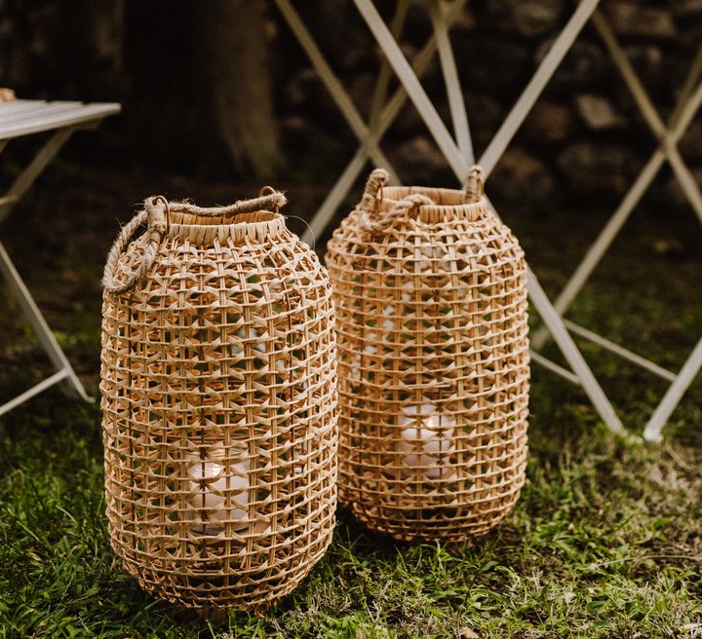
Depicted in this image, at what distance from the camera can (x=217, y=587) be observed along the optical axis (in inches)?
71.2

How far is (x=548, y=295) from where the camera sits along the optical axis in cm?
417

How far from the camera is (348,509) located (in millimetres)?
2260

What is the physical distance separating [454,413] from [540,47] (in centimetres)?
402

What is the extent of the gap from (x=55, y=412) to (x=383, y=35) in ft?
5.18

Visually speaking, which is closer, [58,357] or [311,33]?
[58,357]

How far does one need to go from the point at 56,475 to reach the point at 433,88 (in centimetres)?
398

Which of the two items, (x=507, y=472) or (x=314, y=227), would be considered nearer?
(x=507, y=472)

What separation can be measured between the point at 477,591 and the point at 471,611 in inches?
2.7

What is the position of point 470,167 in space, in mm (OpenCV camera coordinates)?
(316, -404, 2394)

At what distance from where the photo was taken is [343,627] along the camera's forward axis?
1.87m

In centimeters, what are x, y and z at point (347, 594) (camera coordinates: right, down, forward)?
(-1, 61, 200)

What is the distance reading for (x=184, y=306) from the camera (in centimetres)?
170

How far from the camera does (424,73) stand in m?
5.78

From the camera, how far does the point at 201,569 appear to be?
180 centimetres

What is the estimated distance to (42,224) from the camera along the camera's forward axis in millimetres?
4954

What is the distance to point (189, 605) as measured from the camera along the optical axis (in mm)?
1832

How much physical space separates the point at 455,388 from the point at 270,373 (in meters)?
0.53

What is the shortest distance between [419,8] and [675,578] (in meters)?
4.40

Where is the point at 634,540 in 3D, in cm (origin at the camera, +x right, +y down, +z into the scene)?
(71, 55, 226)

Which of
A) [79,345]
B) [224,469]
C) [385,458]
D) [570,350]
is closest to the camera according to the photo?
[224,469]

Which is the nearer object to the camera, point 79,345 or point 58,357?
point 58,357

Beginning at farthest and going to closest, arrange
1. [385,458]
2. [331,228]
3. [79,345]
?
[331,228] → [79,345] → [385,458]
